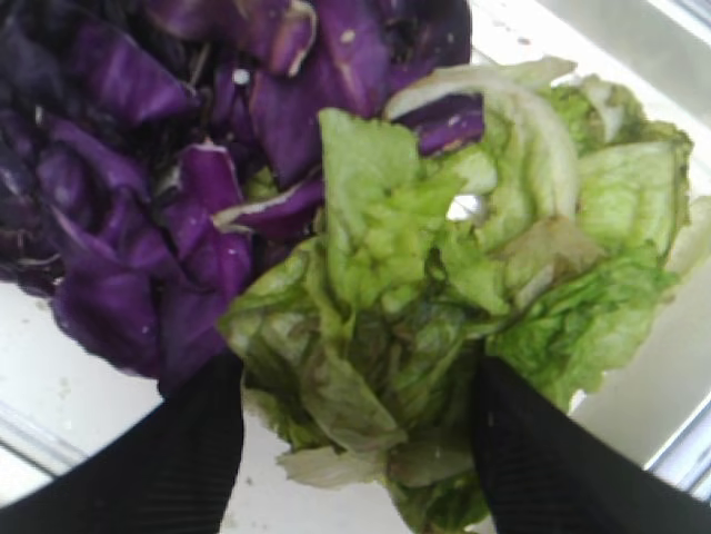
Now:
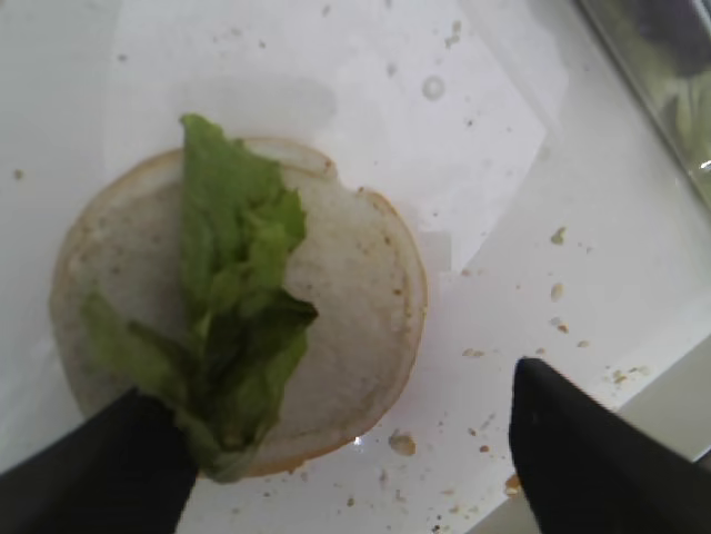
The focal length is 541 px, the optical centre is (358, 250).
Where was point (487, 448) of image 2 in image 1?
out of view
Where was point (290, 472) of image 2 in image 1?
out of view
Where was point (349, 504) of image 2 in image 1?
out of view
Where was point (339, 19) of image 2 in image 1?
out of view
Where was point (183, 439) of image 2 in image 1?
on the gripper
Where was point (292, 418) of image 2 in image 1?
out of view
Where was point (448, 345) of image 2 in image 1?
out of view
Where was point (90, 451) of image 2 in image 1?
on the gripper
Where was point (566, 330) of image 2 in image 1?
out of view
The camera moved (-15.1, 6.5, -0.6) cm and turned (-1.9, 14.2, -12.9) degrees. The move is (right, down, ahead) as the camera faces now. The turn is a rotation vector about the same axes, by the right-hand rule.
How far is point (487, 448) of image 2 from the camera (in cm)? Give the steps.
Match in image 1: out of view, so can't triangulate
Depth by eye ≈ 17.2 cm
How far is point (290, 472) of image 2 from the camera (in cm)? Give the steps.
Match in image 1: out of view, so can't triangulate
Depth by eye ≈ 16.3 cm
